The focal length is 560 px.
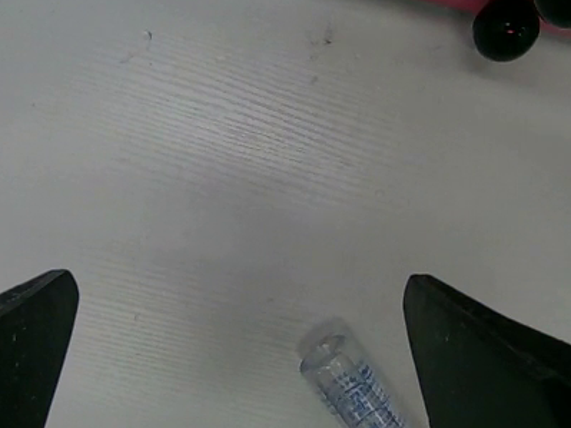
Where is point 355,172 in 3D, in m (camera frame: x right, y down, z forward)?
(0.038, -0.023, 0.310)

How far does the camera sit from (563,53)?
312mm

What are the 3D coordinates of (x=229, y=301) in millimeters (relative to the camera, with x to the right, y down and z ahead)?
(-31, 49, 311)

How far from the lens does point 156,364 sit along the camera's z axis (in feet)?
1.019

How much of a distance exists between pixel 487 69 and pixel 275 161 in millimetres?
126

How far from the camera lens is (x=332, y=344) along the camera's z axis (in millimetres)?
309

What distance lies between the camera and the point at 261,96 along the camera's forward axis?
304 mm

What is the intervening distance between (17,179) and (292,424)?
0.674 feet

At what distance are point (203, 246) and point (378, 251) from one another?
97mm

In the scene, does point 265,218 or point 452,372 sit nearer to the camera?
point 452,372

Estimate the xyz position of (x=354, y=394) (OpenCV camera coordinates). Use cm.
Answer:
(3.5, 9.3, 28.9)

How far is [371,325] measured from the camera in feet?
1.038

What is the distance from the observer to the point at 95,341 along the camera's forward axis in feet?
1.009

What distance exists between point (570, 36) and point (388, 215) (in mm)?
136

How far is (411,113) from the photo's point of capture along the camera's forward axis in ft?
1.015

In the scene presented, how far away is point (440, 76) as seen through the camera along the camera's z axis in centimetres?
30.9

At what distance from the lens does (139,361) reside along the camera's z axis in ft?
1.017

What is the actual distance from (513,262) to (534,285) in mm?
18

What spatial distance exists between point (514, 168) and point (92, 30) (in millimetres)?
243

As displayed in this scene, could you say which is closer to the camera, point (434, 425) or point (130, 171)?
point (434, 425)

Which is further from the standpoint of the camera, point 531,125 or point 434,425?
point 531,125
